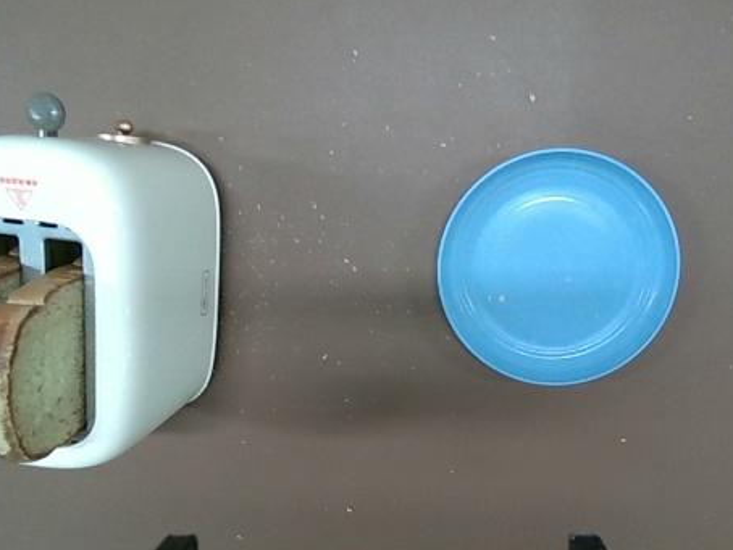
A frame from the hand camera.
- If the blue plate near 557,257 were knocked straight sideways toward the closer of the photo's left and right edges, which edge would it head for, left or right?
- Right.
- Which side edge of the frame is the blue plate near 557,257 closest to: left or right?
- Right.
